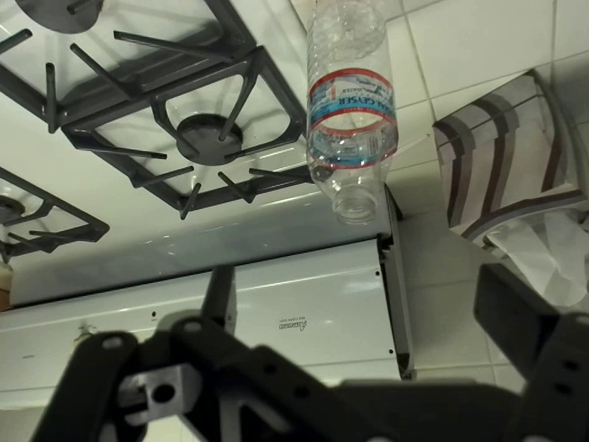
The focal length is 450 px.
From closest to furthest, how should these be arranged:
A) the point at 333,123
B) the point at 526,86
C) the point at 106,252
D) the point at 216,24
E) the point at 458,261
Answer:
the point at 333,123
the point at 216,24
the point at 526,86
the point at 458,261
the point at 106,252

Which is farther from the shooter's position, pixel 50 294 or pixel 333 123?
pixel 50 294

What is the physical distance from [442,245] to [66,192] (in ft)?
1.778

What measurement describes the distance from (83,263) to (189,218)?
27.7cm

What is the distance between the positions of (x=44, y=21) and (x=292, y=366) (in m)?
0.401

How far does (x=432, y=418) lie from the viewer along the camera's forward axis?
87 millimetres

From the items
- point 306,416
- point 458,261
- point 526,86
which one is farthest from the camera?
point 458,261

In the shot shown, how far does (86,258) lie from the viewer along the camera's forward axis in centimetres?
82.7

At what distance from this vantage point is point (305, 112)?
1.637 ft

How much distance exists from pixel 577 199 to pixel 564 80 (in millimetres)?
133

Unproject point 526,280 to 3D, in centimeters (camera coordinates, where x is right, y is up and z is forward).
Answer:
(23.1, -5.9, 46.0)

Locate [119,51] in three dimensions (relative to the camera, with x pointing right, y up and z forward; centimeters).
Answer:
(-16.9, 16.3, 42.8)

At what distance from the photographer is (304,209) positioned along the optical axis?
652 millimetres

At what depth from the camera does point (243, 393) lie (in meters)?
0.088

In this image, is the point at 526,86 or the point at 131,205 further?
the point at 131,205

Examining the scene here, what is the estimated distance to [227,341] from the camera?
10.7 cm

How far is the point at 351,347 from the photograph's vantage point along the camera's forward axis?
534 mm

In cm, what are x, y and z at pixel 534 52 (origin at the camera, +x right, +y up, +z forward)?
(22.0, 15.5, 42.5)

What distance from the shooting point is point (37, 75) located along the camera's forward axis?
1.456ft

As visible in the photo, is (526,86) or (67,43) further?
(526,86)

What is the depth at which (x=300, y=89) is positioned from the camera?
467mm

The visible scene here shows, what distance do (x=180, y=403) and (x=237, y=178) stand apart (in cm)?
50.3

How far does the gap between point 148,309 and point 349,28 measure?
0.486m
